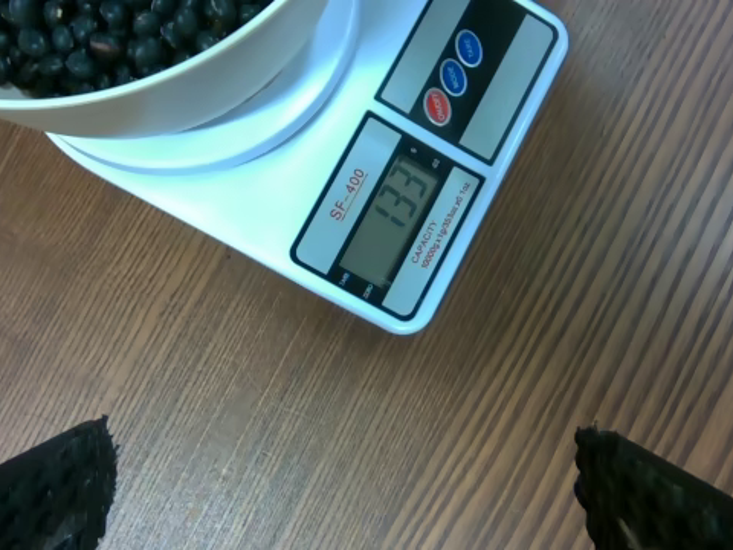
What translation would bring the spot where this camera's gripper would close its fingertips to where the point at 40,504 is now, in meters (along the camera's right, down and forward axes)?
(-0.046, 0.001, -0.022)

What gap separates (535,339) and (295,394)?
0.351 feet

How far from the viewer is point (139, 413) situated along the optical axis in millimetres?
210

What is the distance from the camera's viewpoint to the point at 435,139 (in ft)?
0.67

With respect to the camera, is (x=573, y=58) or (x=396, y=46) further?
(x=573, y=58)

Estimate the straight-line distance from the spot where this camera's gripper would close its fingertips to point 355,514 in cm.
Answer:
13.2

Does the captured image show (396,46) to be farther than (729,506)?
Yes

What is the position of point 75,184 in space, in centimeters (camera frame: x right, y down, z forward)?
(-13.0, -4.1, 21.9)

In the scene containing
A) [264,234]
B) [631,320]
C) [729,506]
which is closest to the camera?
[729,506]

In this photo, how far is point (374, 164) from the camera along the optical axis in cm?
20.0

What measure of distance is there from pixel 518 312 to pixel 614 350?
0.149 ft

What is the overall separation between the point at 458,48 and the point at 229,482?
0.21 meters

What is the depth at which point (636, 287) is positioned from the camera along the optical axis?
0.724 feet

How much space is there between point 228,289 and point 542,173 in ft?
0.49

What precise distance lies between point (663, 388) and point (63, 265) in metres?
0.27

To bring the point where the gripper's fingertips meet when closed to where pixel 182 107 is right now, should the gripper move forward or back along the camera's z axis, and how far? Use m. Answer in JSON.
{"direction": "forward", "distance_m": 0.043}

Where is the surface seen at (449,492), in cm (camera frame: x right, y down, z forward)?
(3.5, 9.3, 21.1)

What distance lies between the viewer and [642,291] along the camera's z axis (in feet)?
0.72

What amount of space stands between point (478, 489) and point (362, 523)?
0.168 feet

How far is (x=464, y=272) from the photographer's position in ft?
0.72

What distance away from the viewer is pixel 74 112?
0.392 feet

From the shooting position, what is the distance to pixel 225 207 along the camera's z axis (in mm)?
195

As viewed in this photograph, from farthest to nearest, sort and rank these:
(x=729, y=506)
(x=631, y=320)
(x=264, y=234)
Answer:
(x=631, y=320) > (x=264, y=234) > (x=729, y=506)

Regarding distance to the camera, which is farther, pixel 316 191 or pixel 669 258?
pixel 669 258

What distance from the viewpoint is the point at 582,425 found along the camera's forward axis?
21.5 cm

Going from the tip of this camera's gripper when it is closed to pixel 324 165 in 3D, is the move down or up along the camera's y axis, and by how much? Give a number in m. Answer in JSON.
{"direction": "up", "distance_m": 0.077}

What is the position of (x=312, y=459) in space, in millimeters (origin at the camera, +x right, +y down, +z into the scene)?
(-23, 78, 210)
